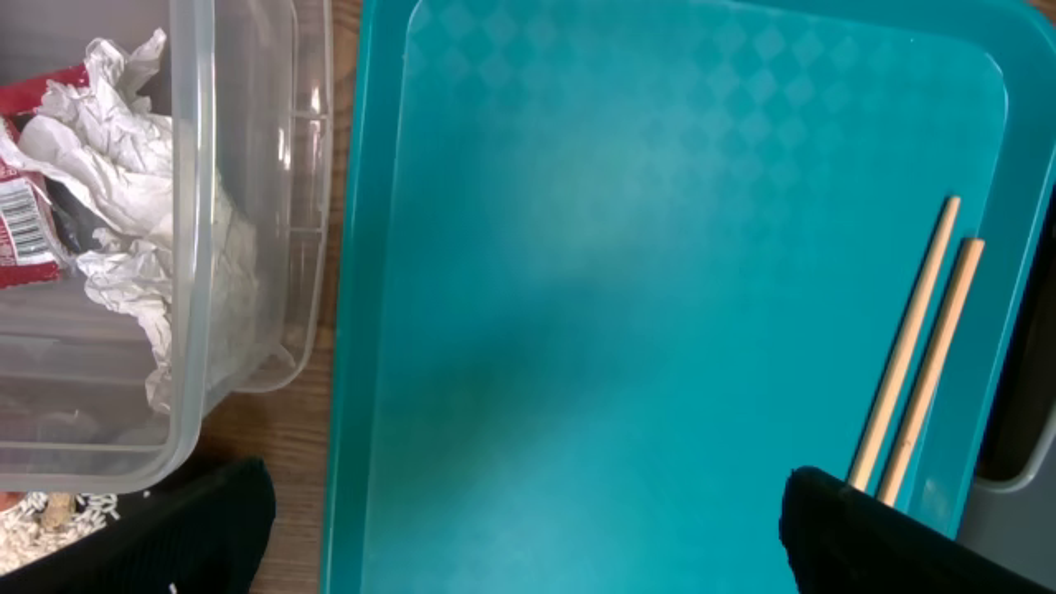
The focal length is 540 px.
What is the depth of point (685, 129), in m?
0.233
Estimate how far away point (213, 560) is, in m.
0.080
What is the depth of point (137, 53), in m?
0.195
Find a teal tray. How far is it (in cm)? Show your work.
Position in the image: (657, 172)
Opposite edges: (340, 297), (1018, 297)
Size in the image = 1018 − 340 = 678 px
True size ≈ 30.2 cm
Depth = focal length × true size ÷ size in the image = 540 × 30.2 ÷ 678 = 24.1 cm
